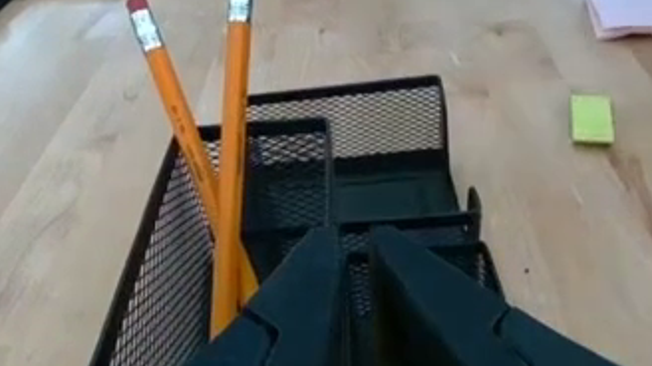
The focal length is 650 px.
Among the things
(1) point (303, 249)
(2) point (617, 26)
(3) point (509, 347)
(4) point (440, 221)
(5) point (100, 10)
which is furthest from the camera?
(5) point (100, 10)

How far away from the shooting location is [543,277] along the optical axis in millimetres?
278

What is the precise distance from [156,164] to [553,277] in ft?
0.735

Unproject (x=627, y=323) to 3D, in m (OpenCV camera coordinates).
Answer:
(0.114, 0.053, 0.256)

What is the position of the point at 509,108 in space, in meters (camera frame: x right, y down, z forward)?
(0.106, -0.044, 0.377)

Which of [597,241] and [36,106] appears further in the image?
[36,106]

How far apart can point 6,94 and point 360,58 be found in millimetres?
268

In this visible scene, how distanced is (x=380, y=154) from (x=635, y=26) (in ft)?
0.652

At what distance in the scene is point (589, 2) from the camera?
45.3 centimetres

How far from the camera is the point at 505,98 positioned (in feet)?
1.264

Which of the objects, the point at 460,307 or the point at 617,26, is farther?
the point at 617,26

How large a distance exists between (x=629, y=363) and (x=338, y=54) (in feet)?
0.922

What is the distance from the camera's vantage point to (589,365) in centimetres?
6.4

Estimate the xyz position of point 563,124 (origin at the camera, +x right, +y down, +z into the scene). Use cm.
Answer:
(13.0, -3.3, 35.9)

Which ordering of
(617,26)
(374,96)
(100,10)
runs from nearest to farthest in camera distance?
(374,96)
(617,26)
(100,10)

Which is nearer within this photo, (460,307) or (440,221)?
(460,307)

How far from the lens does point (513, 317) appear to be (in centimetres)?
7.4

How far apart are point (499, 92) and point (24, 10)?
46.8 cm

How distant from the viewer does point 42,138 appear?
0.414m

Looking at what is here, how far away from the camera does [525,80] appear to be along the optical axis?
1.306 ft

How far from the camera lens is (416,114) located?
0.337 meters

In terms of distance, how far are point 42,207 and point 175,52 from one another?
0.183 m

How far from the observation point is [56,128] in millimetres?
422
